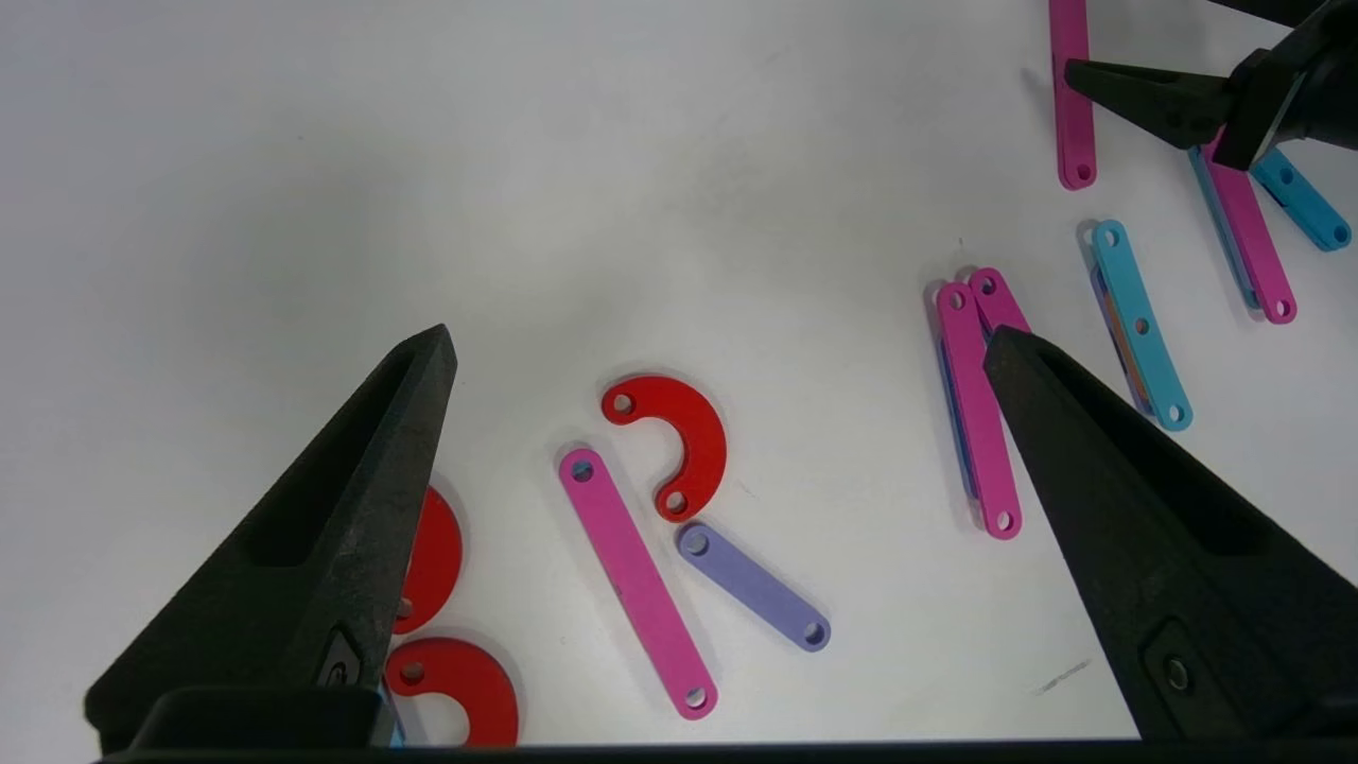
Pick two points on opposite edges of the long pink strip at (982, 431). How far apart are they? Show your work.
Physical span ≈ 13.0 cm
Endpoints: (951, 283), (1005, 539)
Span in the image = sqrt((1005 - 951)^2 + (539 - 283)^2) = 262 px
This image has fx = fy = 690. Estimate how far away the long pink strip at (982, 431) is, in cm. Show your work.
Depth = focal length * physical span / span in the image = 690 * 13.0 / 262 = 34.2 cm
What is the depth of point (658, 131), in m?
0.33
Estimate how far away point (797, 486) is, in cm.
32.8
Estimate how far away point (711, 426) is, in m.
0.32
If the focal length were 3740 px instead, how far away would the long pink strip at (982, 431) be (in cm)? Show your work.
Depth = focal length * physical span / span in the image = 3740 * 13.0 / 262 = 185.6 cm
